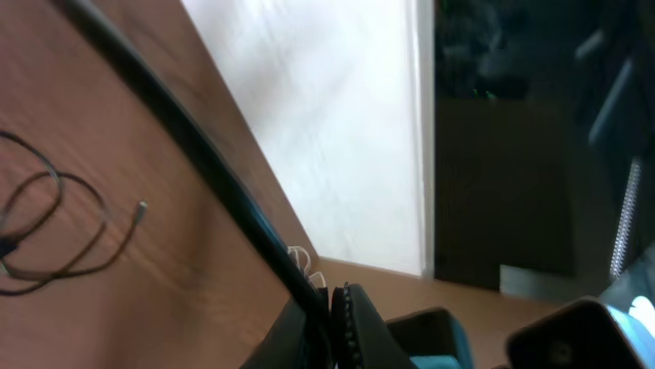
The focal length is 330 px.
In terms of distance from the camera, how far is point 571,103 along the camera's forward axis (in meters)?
2.511

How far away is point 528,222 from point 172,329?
3.356 feet

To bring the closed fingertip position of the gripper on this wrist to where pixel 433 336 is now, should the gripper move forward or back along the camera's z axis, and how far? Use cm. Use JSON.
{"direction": "forward", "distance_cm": 5.2}

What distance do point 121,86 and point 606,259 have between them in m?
1.214

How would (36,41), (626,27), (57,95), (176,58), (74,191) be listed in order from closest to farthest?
(36,41), (57,95), (74,191), (176,58), (626,27)

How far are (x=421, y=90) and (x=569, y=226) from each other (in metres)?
0.808

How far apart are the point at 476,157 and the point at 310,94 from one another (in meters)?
0.898

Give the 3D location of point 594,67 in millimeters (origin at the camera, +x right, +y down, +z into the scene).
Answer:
(1960, -873, 2440)

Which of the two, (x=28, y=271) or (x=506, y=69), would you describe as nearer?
(x=28, y=271)

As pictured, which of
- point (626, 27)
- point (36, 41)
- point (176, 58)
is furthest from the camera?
point (626, 27)

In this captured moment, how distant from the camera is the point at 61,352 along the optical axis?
423 mm

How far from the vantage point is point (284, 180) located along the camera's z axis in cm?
85.7

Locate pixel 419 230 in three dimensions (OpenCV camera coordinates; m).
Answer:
(0.226, 0.114, 0.844)

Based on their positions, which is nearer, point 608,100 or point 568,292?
point 568,292

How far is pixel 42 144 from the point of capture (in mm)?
377

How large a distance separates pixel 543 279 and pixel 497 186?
342 millimetres

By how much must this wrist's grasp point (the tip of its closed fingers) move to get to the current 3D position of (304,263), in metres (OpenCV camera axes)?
(-0.081, 0.219, 0.973)

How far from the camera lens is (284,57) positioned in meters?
0.547

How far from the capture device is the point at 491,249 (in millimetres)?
1011

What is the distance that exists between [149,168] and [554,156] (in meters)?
1.300

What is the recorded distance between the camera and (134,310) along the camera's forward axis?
0.513 m

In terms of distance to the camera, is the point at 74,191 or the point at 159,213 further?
the point at 159,213

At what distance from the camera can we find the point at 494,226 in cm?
105.9

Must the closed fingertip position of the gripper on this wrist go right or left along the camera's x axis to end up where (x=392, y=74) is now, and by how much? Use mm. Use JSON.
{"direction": "right", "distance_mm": 97}

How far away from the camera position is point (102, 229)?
1.483 ft

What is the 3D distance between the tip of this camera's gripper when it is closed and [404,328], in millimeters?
81

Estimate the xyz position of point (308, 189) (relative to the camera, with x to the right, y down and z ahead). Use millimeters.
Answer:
(-54, 10, 851)
